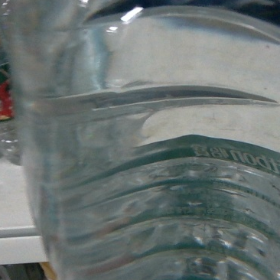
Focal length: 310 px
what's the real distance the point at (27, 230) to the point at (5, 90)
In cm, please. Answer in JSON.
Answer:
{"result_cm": 13.9}
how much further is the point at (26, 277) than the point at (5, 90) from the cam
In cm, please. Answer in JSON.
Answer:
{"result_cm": 22.5}
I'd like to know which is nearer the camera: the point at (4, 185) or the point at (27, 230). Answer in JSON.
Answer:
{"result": "point at (27, 230)"}
